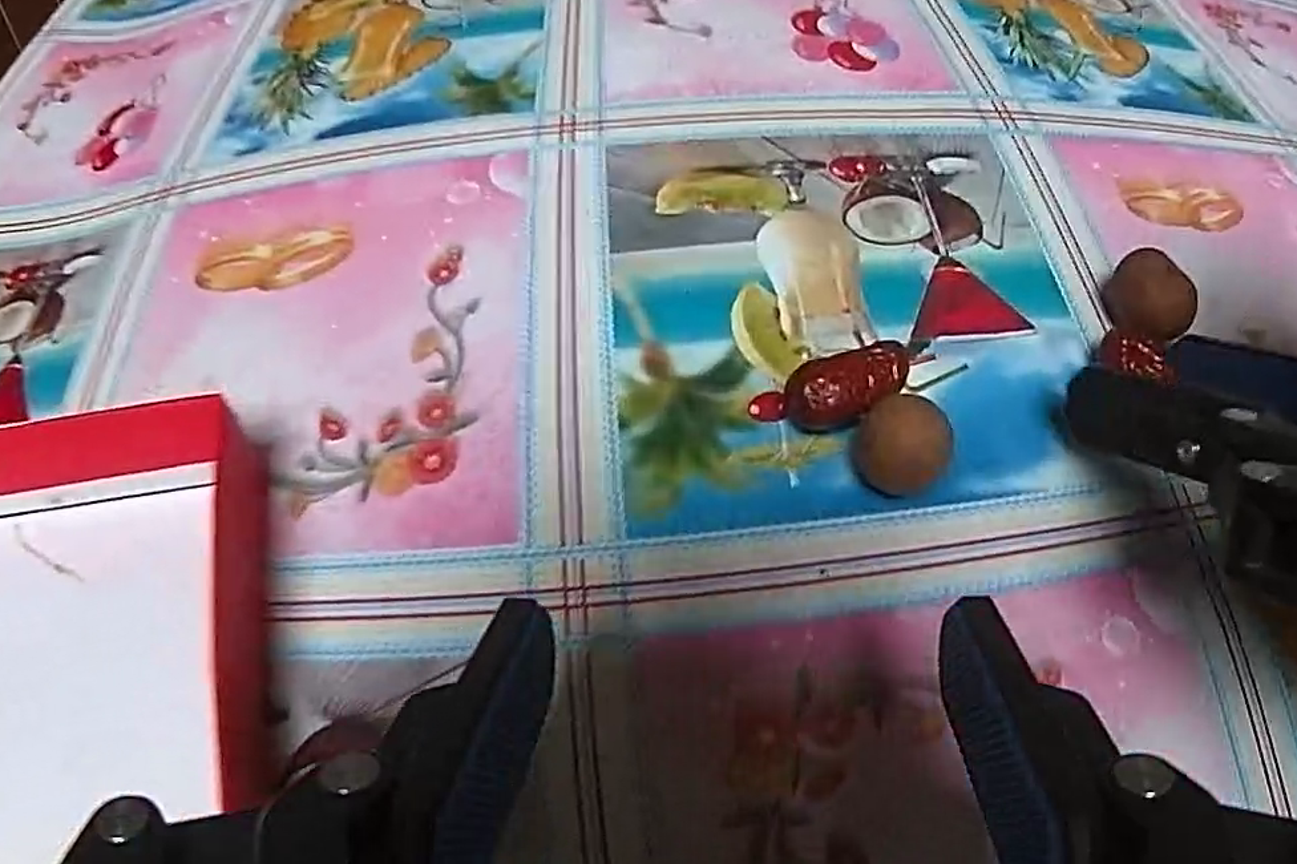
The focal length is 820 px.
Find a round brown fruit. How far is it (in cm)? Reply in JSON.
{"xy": [901, 443], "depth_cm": 15.9}
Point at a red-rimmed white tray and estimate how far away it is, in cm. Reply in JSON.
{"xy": [60, 641], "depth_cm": 12.9}
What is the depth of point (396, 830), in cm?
7.0
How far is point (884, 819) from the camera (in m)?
0.134
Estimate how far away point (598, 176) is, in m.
0.221
